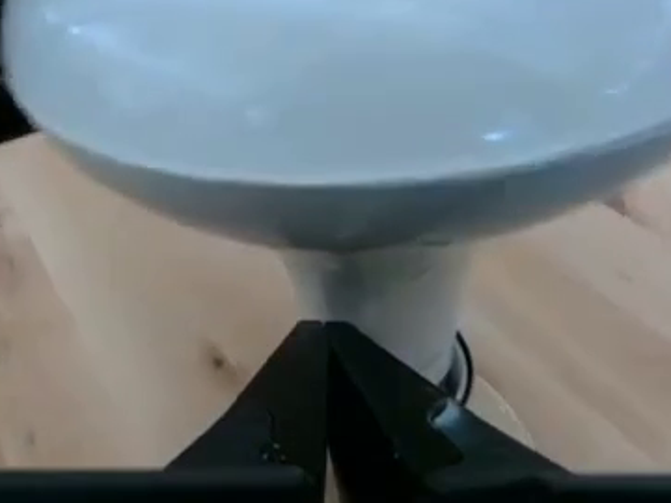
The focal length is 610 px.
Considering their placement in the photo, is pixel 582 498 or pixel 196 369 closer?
pixel 582 498

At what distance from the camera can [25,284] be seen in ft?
0.86

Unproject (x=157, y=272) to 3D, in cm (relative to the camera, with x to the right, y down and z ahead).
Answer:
(-8.0, 1.0, 26.3)

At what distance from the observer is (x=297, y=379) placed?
0.261 feet

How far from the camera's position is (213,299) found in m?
0.25

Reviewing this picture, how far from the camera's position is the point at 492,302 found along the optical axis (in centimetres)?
24.5

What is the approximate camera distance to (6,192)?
12.05 inches

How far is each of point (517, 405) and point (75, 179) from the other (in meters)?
0.24

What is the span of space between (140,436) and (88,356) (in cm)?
4.5

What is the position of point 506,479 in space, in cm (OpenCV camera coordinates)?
(1.5, 2.1, 5.7)

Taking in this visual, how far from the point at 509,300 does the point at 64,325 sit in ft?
0.60

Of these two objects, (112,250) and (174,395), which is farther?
(112,250)

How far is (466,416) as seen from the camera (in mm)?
72

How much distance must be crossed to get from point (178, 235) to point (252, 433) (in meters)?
0.23

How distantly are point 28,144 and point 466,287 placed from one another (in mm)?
258

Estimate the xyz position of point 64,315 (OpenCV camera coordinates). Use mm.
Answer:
(-117, 28, 248)

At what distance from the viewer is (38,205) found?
0.30 meters

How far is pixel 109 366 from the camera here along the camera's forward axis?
0.758ft

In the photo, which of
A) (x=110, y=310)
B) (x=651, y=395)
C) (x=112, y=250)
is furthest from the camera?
(x=112, y=250)

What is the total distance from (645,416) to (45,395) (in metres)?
0.21

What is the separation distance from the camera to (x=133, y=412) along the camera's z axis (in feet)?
0.71

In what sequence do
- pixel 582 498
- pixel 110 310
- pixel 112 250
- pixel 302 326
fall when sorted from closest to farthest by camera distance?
pixel 582 498 < pixel 302 326 < pixel 110 310 < pixel 112 250
